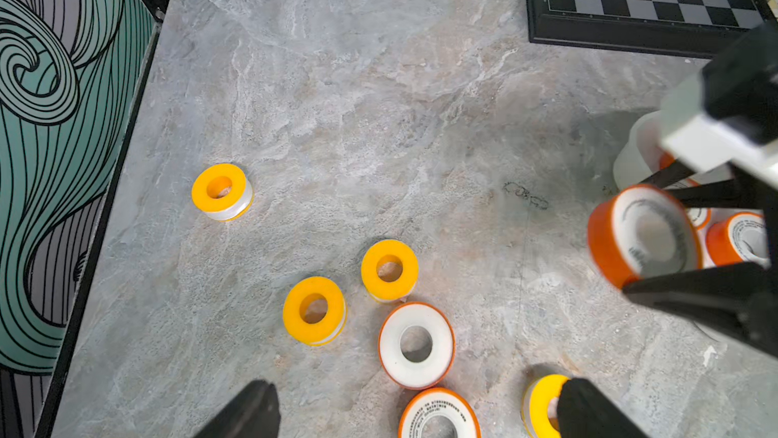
> What lateral offset do the fingertips have to make up to be aligned with the yellow sealing tape spool at x=314, y=289, in cm? Count right as positive.
-10.5
> how much further does the gripper need to advance to be level with the yellow sealing tape spool at x=314, y=289
(Unit: cm)
20.5
